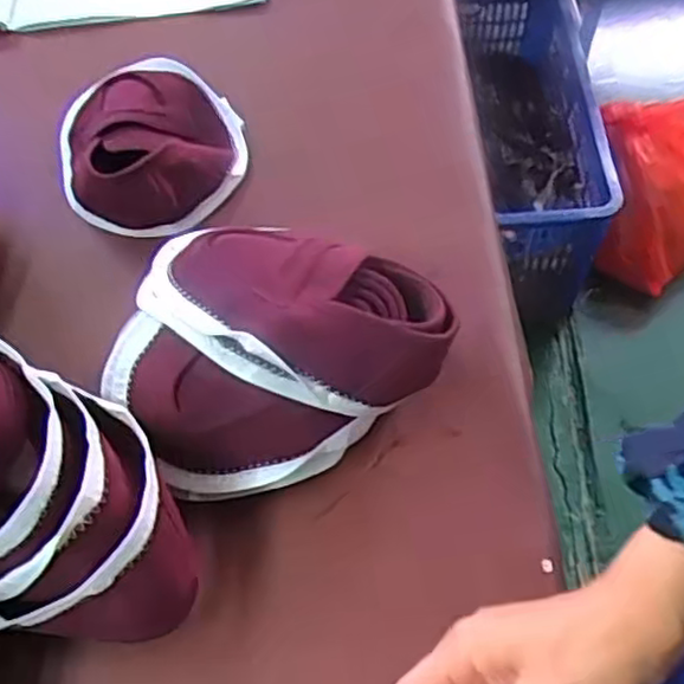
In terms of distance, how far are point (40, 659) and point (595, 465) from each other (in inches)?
43.00

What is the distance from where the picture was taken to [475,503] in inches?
22.93

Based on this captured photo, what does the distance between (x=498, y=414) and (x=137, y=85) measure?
1.625 ft

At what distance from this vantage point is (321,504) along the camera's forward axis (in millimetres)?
582

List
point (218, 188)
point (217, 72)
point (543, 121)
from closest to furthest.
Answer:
point (218, 188)
point (217, 72)
point (543, 121)

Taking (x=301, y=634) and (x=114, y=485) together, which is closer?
(x=114, y=485)

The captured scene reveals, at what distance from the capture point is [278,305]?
55.2cm

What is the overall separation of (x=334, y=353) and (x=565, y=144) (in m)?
1.235

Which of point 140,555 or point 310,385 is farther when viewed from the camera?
point 310,385

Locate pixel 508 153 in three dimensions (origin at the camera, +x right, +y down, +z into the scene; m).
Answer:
(0.327, -0.371, 1.556)

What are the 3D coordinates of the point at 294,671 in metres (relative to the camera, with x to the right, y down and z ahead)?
(-0.032, 0.223, 0.539)

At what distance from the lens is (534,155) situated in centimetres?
158.0

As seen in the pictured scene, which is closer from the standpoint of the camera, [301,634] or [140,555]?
[140,555]

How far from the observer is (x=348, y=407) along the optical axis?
56.2 centimetres

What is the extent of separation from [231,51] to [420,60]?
0.211 metres

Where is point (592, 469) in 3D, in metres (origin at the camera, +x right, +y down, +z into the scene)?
(0.442, 0.225, 1.407)

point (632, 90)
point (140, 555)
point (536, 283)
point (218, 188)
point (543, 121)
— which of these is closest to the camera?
point (140, 555)

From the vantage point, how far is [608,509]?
1382 mm

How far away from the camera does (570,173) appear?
61.27 inches

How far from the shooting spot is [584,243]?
1.449 meters

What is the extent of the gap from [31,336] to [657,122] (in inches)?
56.66

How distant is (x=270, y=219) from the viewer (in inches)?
34.08

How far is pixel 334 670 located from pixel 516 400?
25.7 cm
